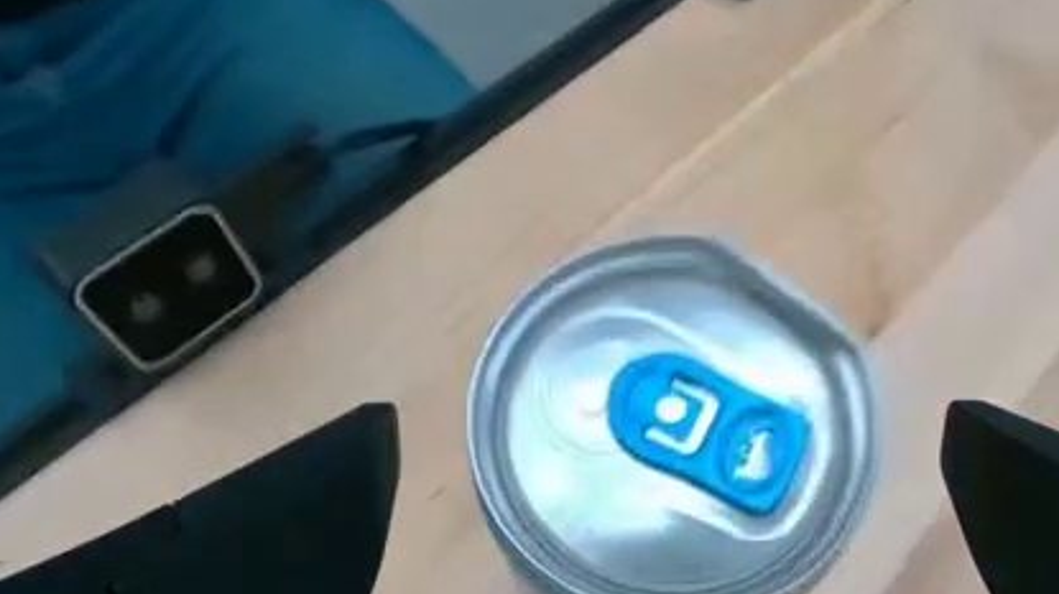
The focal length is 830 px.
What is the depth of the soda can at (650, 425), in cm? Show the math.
Real span: about 5.1 cm
Endpoints: (529, 290), (799, 592)
Apparent span = sqrt((799 - 529)^2 + (592 - 290)^2) = 405 px
Depth = focal length * real span / apparent span = 830 * 5.1 / 405 = 10.5 cm
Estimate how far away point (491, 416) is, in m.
0.106
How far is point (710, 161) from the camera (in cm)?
30.1
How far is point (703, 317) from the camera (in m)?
0.112
